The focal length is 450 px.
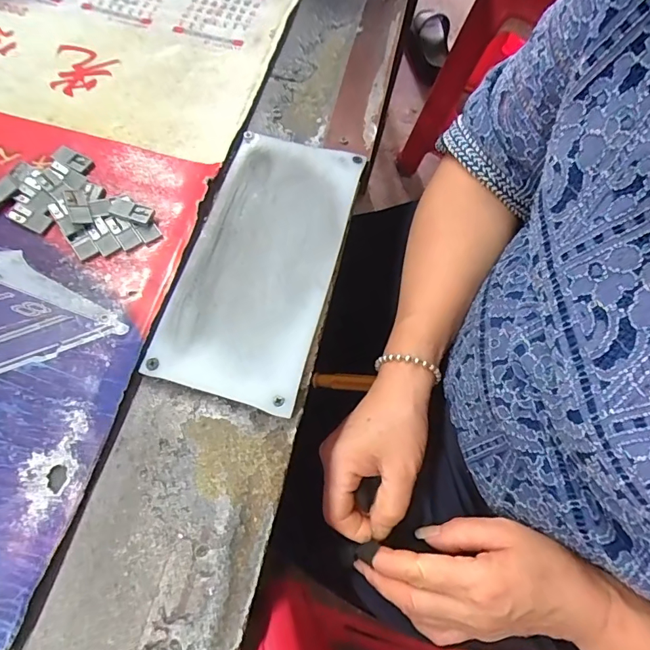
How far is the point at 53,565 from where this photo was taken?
0.23 meters

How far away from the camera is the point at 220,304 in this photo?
0.29 m

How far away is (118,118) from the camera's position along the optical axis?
0.35 metres

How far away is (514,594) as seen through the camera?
27.3cm

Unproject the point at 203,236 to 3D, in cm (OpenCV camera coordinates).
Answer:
(-8.2, -6.0, 30.4)

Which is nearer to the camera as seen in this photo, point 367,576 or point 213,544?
point 213,544

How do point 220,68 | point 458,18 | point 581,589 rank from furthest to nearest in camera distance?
point 458,18, point 220,68, point 581,589

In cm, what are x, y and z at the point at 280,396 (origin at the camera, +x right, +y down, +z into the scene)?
(-2.7, 4.3, 26.8)

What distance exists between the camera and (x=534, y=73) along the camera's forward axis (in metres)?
0.29

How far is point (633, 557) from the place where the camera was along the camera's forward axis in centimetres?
24.3

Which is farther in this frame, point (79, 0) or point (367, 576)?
point (79, 0)

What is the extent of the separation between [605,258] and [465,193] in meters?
0.16

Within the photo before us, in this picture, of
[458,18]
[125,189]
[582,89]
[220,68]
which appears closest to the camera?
[582,89]

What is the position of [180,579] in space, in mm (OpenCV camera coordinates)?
(-76, 133, 236)

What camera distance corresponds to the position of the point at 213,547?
0.795 ft

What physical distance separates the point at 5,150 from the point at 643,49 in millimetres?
400

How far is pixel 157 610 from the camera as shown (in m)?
0.23

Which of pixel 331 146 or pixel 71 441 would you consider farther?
pixel 331 146

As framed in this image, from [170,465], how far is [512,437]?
210 mm

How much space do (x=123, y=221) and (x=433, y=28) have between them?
1276 millimetres

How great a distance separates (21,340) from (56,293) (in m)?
0.04

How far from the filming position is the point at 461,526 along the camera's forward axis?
1.042 ft

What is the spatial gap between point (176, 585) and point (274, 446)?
0.09 meters
